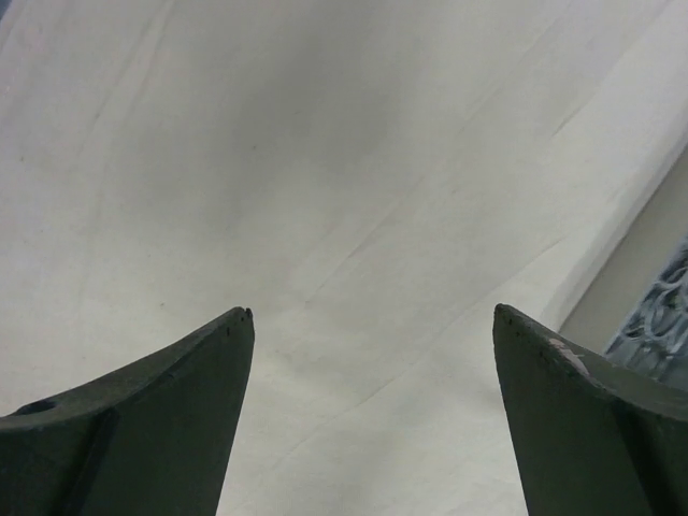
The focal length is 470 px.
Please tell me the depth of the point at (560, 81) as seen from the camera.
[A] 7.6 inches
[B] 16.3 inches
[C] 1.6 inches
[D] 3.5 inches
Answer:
[A] 7.6 inches
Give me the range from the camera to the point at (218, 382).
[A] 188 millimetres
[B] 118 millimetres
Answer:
[B] 118 millimetres
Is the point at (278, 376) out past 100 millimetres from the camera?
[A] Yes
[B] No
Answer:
[A] Yes
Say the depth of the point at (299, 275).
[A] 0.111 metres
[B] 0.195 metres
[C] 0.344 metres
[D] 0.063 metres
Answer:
[B] 0.195 metres
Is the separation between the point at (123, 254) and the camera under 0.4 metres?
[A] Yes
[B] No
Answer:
[A] Yes
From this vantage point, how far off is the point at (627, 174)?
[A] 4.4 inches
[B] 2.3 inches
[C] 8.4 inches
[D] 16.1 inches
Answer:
[C] 8.4 inches
